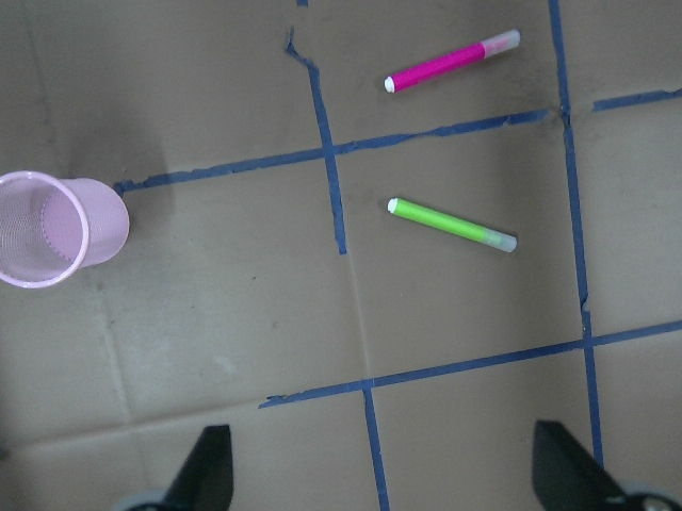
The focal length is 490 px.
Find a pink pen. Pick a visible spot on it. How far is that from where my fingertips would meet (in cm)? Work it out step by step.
Where the fingertips would meet: pixel (380, 437), depth ≈ 16.0 cm
Pink pen: pixel (505, 42), depth ≈ 47.5 cm
Forward = object depth - fingertip depth = 47.5 - 16.0 = 31.5 cm
Right of the fingertips ≈ 14.2 cm
Down from the fingertips ≈ -26.3 cm
Total distance = √(forward² + right² + down²) = √(31.5² + 14.2² + (-26.3)²) = 43.4 cm
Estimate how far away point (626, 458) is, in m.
0.537
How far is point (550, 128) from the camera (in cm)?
49.7
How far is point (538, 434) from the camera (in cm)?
14.2
